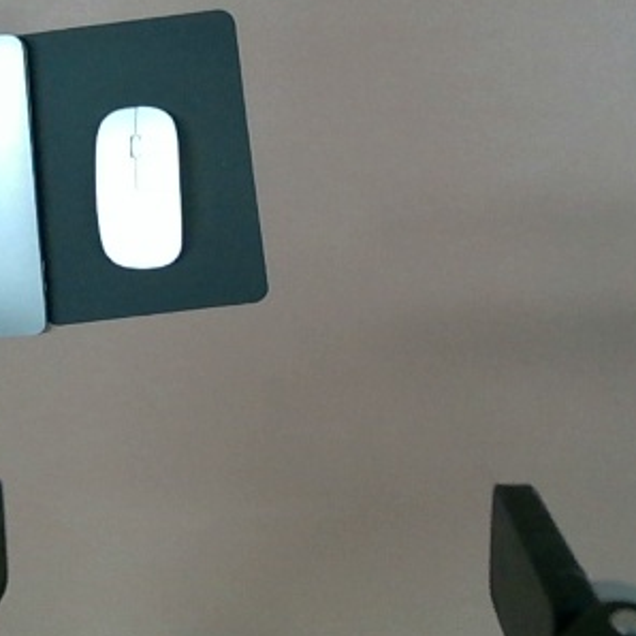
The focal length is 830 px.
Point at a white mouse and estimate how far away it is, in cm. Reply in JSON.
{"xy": [137, 135], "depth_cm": 57.2}
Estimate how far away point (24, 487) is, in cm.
61.2
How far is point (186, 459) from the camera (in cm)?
61.1
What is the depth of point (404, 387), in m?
0.607
